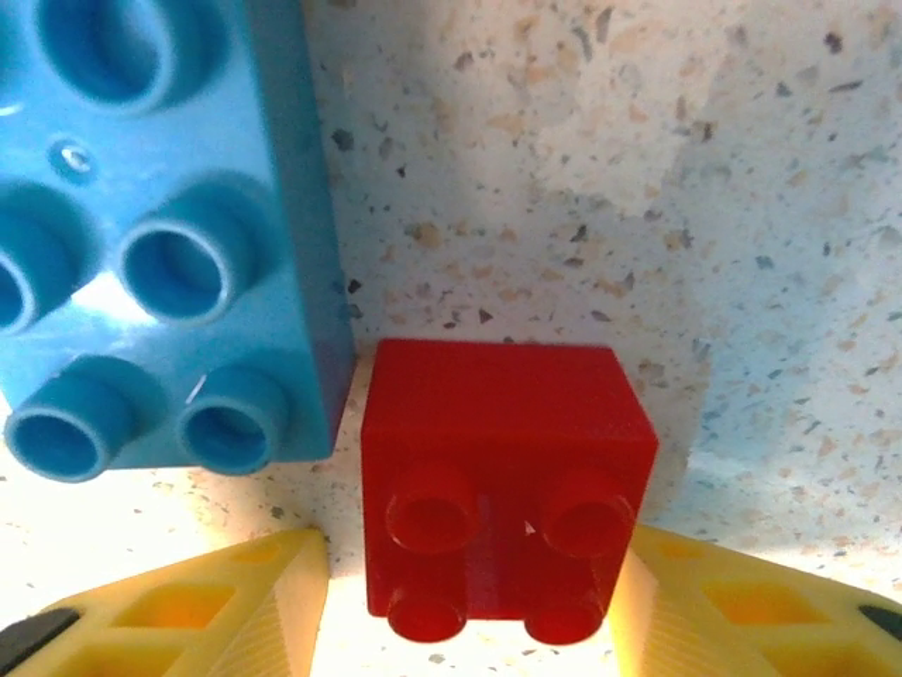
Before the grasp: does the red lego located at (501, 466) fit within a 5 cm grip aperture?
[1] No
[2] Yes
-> [2] Yes
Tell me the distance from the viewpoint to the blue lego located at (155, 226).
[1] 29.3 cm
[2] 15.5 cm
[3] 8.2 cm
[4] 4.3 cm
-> [4] 4.3 cm
